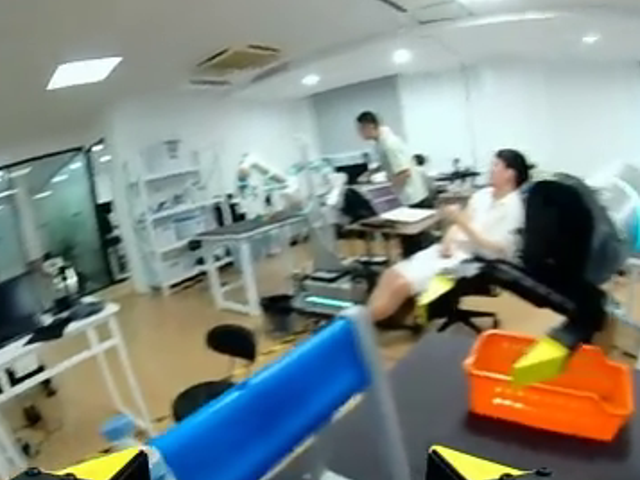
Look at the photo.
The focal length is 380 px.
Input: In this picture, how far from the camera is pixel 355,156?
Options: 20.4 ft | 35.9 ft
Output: 20.4 ft
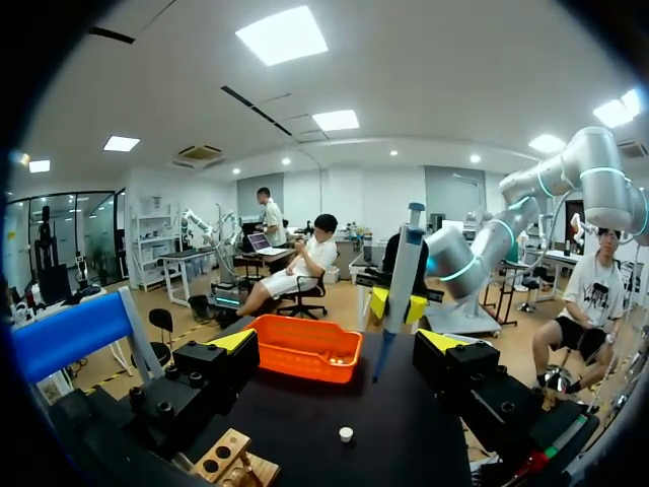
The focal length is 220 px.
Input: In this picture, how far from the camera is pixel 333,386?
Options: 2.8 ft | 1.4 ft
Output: 1.4 ft
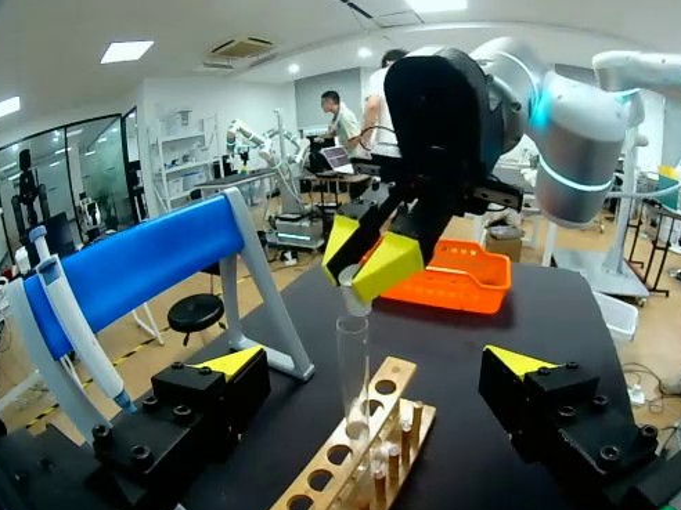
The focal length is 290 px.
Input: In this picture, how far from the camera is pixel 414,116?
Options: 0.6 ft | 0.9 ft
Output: 0.6 ft
